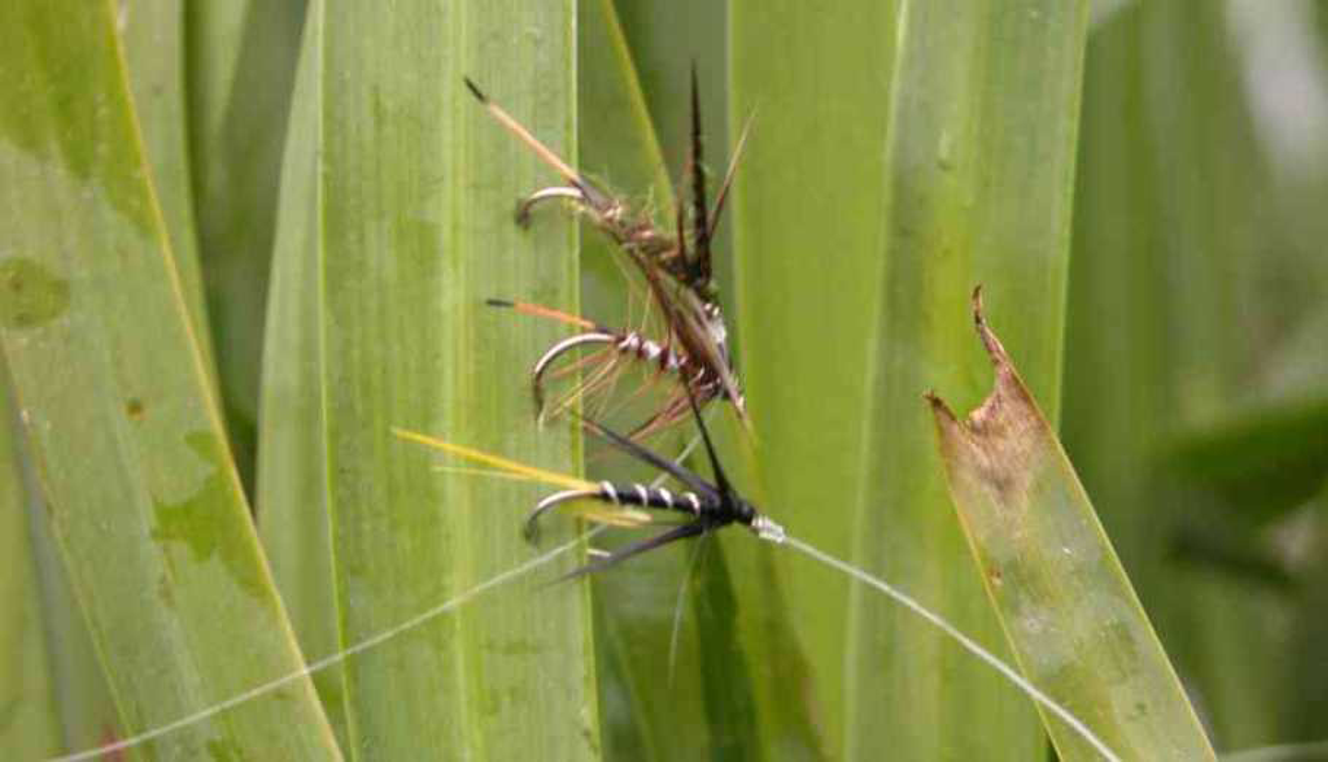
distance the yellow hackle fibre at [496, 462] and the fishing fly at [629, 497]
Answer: Around 9 mm.
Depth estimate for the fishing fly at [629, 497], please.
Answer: Around 120 mm.
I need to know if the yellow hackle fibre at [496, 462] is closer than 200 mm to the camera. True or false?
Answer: True.
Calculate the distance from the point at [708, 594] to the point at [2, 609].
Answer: Around 49 mm.
